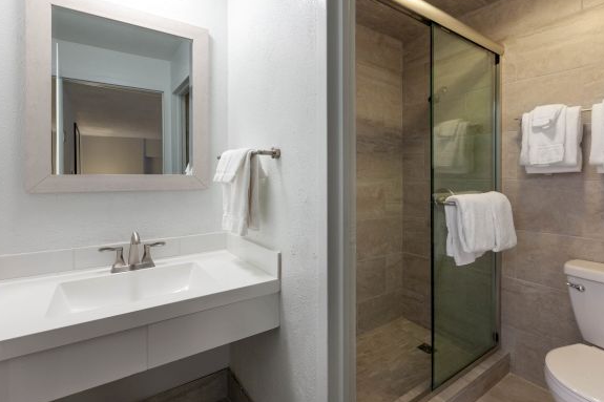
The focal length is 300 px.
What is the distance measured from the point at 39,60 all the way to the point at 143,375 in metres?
1.37

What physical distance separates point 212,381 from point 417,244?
1535 millimetres

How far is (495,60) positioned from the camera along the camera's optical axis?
175 cm

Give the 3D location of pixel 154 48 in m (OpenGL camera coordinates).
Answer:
(-0.67, 0.70, -1.38)

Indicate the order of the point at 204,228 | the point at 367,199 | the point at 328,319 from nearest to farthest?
the point at 328,319 < the point at 204,228 < the point at 367,199

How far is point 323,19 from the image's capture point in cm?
92

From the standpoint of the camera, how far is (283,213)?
1154 mm

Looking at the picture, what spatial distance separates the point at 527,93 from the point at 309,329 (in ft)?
5.64

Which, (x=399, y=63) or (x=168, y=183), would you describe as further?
(x=399, y=63)

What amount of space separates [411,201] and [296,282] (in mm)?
1370

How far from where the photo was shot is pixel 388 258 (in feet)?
7.06

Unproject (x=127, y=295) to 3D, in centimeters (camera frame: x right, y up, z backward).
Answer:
(-70, -38, -119)

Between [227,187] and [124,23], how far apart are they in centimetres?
83

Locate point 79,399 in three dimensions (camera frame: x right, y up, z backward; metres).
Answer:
(-0.93, -0.83, -1.25)

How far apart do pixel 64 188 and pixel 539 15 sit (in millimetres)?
2443

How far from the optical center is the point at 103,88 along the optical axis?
1.27 meters

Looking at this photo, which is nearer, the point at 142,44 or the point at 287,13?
the point at 287,13

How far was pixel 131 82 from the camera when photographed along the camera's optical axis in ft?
4.36

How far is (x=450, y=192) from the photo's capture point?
5.16 ft

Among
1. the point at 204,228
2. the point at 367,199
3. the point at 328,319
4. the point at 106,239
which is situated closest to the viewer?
the point at 328,319

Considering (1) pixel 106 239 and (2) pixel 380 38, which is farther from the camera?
(2) pixel 380 38

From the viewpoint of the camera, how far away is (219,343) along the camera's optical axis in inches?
40.7

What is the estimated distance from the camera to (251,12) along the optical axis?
1335 millimetres
